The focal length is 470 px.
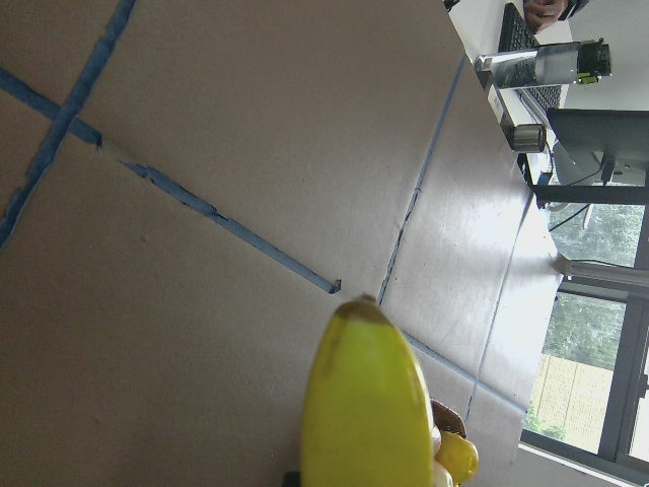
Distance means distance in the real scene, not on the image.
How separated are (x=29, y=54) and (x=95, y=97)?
41mm

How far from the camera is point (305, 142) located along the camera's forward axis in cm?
44.4

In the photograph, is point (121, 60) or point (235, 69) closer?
point (121, 60)

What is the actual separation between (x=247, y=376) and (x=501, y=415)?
77.1 cm

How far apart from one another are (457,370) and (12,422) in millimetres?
666

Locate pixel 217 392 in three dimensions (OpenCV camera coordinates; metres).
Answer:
(-0.091, 0.123, 0.398)

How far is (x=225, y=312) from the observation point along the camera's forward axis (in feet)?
1.294

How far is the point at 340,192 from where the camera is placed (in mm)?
493

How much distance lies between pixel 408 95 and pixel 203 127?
30.2cm

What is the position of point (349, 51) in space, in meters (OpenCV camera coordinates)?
(0.024, -0.196, 0.475)

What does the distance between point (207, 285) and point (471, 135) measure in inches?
20.00

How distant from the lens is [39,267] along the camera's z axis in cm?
28.1

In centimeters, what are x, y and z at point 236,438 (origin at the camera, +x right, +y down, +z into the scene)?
(-7.9, 17.3, 42.2)

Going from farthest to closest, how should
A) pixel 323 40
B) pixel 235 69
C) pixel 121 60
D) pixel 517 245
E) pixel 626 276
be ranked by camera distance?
1. pixel 626 276
2. pixel 517 245
3. pixel 323 40
4. pixel 235 69
5. pixel 121 60

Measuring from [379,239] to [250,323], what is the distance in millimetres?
208

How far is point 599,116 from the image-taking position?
2.821 feet

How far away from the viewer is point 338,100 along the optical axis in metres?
0.472

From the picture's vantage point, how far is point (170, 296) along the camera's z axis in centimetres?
35.2

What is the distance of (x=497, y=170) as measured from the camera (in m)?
0.823

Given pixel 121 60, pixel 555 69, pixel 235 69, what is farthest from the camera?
pixel 555 69

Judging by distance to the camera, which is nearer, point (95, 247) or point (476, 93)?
point (95, 247)

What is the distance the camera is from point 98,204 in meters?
0.303
